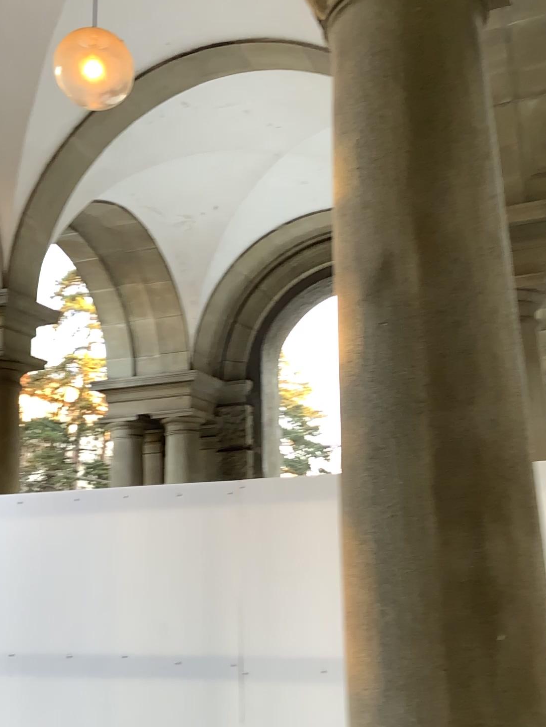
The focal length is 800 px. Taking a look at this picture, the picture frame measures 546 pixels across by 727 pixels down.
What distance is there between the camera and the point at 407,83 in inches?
65.7

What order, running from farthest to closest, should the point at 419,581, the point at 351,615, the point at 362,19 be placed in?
the point at 362,19, the point at 351,615, the point at 419,581

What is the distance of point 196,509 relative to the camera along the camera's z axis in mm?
4749

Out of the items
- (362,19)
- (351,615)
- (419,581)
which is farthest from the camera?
(362,19)

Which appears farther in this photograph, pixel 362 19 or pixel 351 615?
pixel 362 19

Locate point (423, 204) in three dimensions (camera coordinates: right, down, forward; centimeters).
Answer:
(30, -32, 160)

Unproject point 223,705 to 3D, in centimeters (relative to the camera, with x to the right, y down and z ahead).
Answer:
(-28, 190, 446)

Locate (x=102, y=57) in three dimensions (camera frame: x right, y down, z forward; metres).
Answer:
(-0.86, -1.54, 4.04)

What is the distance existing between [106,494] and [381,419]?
374cm

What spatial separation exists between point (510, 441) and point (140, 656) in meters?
3.73

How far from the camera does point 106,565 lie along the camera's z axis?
4.88m

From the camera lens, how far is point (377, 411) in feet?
5.11

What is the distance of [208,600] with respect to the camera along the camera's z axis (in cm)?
462

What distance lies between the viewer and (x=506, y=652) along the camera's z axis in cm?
140

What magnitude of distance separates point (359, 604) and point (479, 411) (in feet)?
1.42

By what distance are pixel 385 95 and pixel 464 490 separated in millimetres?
832

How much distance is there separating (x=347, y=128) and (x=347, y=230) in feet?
0.79

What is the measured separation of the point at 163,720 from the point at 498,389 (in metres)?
3.76

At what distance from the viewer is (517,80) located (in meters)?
4.52

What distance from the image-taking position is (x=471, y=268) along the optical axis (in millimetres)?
1583

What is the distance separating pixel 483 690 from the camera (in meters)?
1.38
